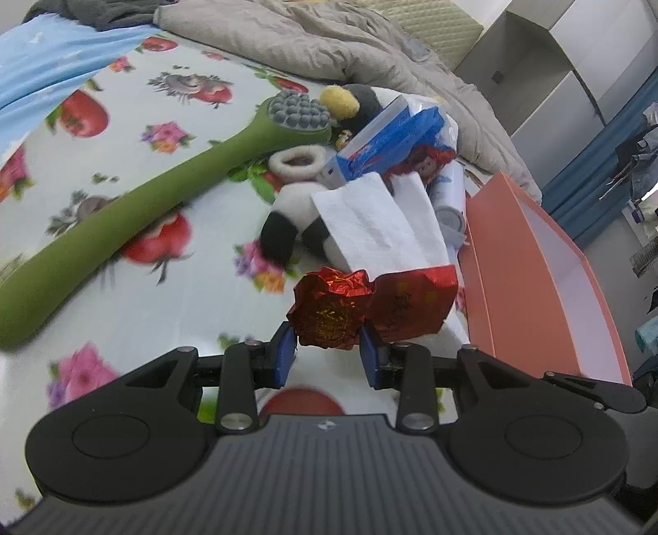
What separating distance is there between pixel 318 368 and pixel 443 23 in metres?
2.095

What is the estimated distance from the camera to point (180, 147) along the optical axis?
0.279 m

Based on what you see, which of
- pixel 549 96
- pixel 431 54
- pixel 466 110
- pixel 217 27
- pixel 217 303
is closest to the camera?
pixel 217 303

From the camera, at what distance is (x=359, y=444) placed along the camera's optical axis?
0.052 m

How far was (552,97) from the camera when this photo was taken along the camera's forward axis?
1.385 meters

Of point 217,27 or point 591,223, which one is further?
point 591,223

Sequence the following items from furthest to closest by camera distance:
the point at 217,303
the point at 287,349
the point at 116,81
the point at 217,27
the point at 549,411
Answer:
the point at 217,27, the point at 116,81, the point at 217,303, the point at 287,349, the point at 549,411

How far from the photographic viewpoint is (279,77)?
48.2cm

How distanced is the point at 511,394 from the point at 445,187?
41.2 cm

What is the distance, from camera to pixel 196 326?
19.1cm

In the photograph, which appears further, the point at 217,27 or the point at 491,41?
the point at 491,41

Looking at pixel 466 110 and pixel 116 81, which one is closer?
pixel 116 81

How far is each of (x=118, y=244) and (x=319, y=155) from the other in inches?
9.52

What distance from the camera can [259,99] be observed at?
15.85 inches

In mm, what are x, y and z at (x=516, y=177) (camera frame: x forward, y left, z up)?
(819, -596, 258)

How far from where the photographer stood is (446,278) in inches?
6.13

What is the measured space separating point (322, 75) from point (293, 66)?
2.48 inches

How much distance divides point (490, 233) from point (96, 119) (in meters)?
0.497

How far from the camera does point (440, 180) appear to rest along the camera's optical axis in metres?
0.454

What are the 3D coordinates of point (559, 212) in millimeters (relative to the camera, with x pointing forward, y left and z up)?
(1949, -1874, 380)

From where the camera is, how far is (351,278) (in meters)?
0.139

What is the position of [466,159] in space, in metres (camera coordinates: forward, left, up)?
(0.741, -0.372, 0.270)

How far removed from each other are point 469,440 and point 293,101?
1.255 feet
